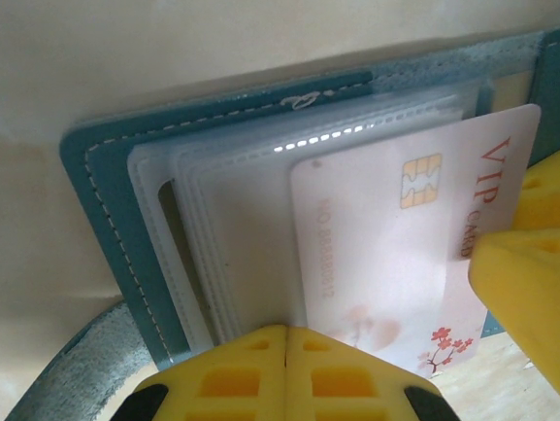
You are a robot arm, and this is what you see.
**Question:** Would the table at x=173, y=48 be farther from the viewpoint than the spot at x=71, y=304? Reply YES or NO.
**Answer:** NO

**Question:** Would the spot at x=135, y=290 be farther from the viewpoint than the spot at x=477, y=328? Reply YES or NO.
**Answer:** NO

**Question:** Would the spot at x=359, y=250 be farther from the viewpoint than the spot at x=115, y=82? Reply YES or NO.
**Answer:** YES

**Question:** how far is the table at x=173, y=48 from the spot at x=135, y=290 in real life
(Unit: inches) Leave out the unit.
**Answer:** 2

